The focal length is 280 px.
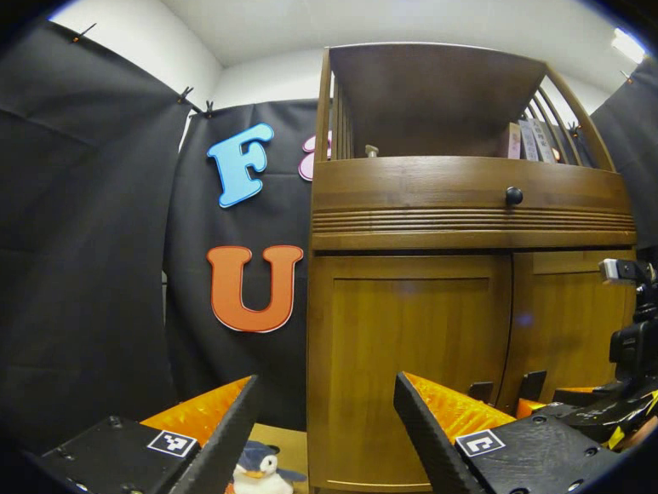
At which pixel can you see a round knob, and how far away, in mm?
(514,197), 267 mm

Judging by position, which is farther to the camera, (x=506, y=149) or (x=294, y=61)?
(x=294, y=61)

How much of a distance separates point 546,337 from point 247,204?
0.772 meters

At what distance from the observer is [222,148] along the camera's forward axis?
0.787 metres

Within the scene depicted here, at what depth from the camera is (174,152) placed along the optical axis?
28.22 inches

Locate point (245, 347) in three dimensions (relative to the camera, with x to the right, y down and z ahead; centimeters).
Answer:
(-23.2, 31.0, 67.8)

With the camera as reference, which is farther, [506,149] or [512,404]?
[506,149]

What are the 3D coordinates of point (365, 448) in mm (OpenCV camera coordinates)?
(50, 326, 285)

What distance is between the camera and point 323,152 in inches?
14.45

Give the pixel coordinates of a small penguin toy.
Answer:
(261, 479)

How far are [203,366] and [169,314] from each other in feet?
0.661

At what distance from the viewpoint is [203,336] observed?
26.37 inches

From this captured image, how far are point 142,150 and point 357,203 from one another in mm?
711

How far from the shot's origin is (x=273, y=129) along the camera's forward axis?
80.4cm

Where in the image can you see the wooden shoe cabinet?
(466, 290)

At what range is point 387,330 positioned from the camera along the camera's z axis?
0.966 ft

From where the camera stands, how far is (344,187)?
1.059 ft

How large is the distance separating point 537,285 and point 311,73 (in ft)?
4.443

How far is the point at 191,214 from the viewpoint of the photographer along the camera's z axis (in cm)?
72.3

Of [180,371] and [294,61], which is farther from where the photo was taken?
[294,61]
